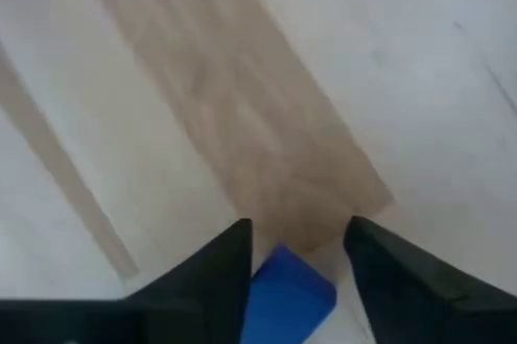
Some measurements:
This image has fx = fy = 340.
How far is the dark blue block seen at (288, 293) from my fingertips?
2.0 cm
